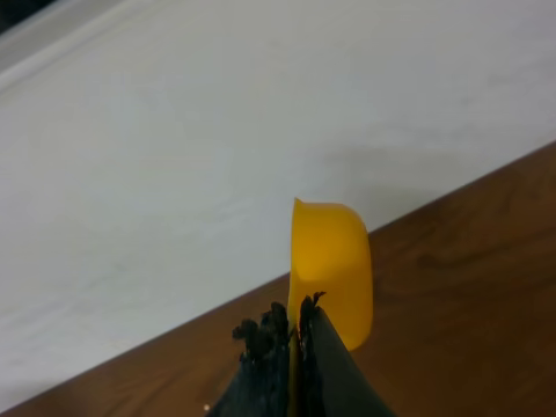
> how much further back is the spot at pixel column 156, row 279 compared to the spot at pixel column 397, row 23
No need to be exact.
about 12 cm
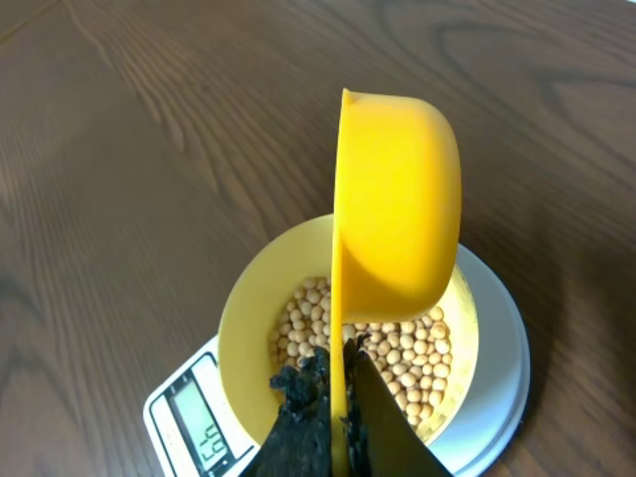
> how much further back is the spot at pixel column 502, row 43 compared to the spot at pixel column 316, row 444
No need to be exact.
about 30 cm
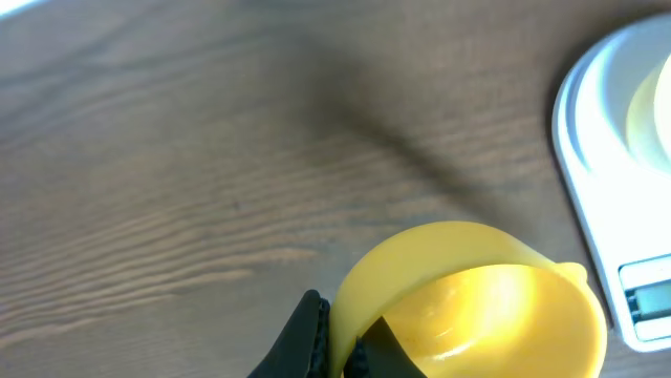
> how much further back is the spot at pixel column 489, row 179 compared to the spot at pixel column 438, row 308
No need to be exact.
about 17 cm
